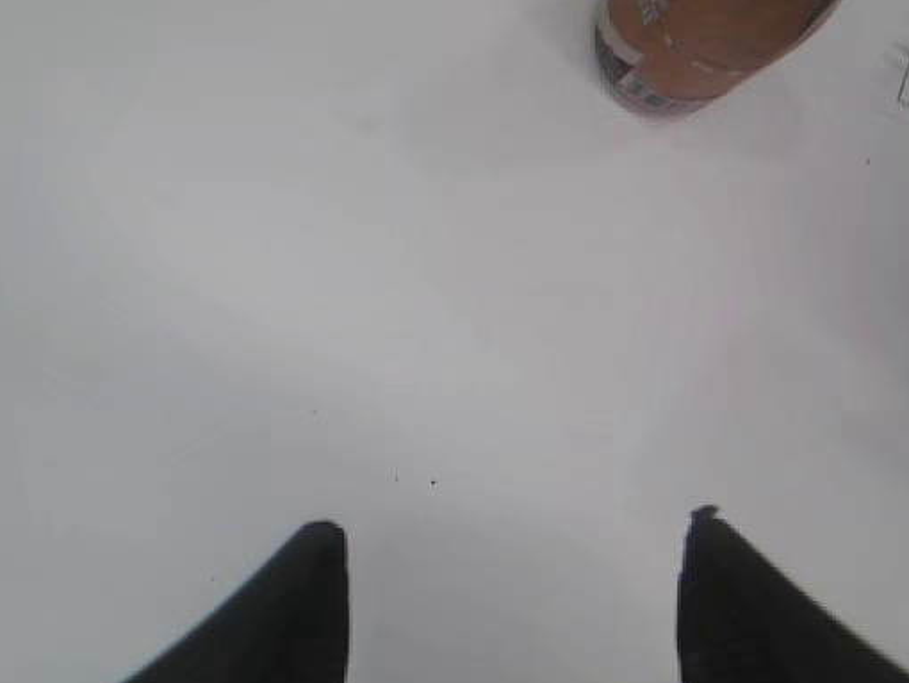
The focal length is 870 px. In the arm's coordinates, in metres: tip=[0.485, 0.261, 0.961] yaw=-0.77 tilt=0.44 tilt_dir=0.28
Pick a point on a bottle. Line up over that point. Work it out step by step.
Bottle: at (687, 24)
Spot straight below the gripper: (381, 443)
Error right in the image ≈ 0.083 m
Error up in the image ≈ 0.132 m
Image right, in the arm's axes = (cos(yaw), sin(yaw)) = (cos(-0.77), sin(-0.77)) = (0.718, -0.696)
Image up, in the arm's axes = (-sin(yaw), cos(yaw)) = (0.696, 0.718)
Move = error right × image right + error up × image up = 0.083 × (0.718, -0.696) + 0.132 × (0.696, 0.718) = (0.151, 0.037) m
Target = tip + move = (0.485, 0.261) + (0.151, 0.037) = (0.636, 0.298) m
Distance to move = √(0.151² + 0.037²) = 0.155 m
Lined up to begin with (within 0.02 m)? 0.155 ≥ 0.02, so no
